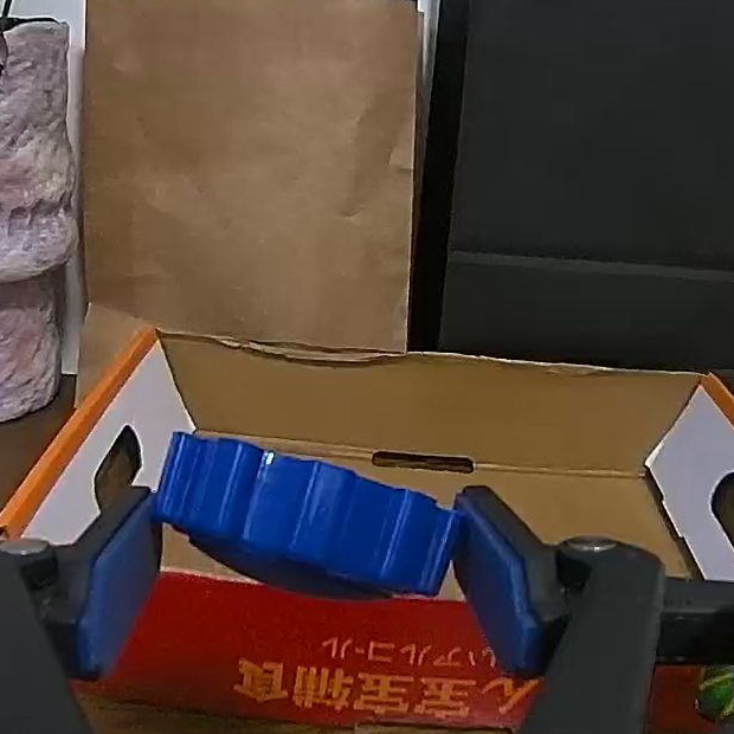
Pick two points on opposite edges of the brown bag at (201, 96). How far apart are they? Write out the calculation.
Actual size ≈ 21.0 cm
Edges: (81, 91), (416, 106)
Apparent size = √((416 - 81)² + (106 - 91)²) = 335 px
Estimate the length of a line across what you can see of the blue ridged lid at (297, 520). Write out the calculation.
Actual size ≈ 4.7 cm
Edges: (159, 484), (447, 560)
Apparent size = √((447 - 159)² + (560 - 484)²) = 298 px
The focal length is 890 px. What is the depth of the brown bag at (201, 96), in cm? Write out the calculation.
Depth = focal length · actual size / apparent size = 890 · 21.0 / 335 = 55.8 cm
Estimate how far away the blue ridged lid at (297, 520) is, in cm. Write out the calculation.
Depth = focal length · actual size / apparent size = 890 · 4.7 / 298 = 14.0 cm
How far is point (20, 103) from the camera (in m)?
0.474
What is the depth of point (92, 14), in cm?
53.0
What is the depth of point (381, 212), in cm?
53.3
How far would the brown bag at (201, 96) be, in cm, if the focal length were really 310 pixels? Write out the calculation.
Depth = focal length · actual size / apparent size = 310 · 21.0 / 335 = 19.4 cm
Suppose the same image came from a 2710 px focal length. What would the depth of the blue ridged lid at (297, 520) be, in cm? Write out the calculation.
Depth = focal length · actual size / apparent size = 2710 · 4.7 / 298 = 42.7 cm
